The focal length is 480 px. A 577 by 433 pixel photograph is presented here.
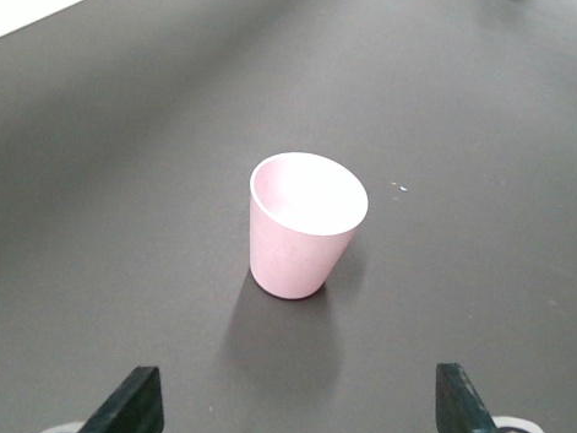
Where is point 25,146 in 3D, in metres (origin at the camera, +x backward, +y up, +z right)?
(-0.403, 0.057, -0.212)

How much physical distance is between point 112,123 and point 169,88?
0.272ft

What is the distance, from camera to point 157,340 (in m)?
0.301

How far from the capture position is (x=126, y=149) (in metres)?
0.423

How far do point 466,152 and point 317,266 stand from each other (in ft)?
0.990

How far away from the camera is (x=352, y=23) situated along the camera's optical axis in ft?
2.379

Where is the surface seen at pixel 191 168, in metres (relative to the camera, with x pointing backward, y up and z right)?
(-0.421, 0.041, -0.083)

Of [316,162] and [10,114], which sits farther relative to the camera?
[10,114]

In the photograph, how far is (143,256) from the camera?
1.132 ft

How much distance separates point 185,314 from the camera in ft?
1.041

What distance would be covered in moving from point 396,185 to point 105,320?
283mm

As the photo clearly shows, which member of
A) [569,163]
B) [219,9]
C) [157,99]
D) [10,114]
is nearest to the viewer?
[10,114]

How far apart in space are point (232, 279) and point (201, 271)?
0.073 ft

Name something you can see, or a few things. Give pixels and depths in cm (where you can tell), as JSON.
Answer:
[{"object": "dark table", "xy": [523, 163], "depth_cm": 53.1}, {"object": "pink cup", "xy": [304, 225]}]

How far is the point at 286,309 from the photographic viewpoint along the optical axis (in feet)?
1.097

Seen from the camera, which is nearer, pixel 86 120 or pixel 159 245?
pixel 159 245

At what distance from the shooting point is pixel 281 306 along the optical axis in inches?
13.21

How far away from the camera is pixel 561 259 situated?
423 millimetres
